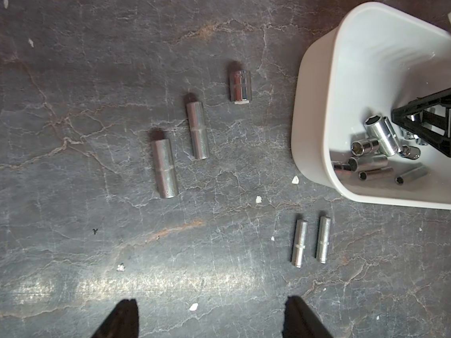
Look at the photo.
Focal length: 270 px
How far would the fingers have to move in a straight line to touch the storage box at (375, 54) in mm? Number only.
322

